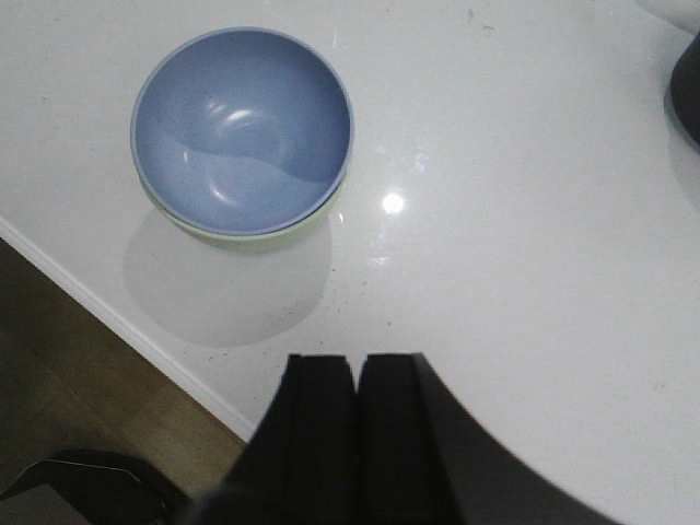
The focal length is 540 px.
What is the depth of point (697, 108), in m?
0.432
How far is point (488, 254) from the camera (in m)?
0.385
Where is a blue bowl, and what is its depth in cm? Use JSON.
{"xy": [242, 123], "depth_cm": 38.0}
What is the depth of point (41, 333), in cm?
107.6
